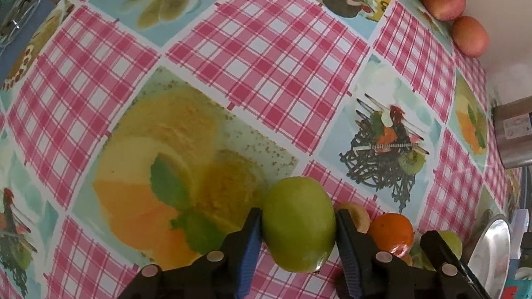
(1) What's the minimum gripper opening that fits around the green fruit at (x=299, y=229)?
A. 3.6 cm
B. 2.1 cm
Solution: A
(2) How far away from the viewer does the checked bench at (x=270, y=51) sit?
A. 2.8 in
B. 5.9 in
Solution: B
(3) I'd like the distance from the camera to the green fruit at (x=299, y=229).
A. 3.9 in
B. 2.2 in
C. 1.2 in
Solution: A
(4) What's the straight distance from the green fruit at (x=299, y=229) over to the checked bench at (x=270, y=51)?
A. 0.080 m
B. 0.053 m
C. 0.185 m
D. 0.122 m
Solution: D
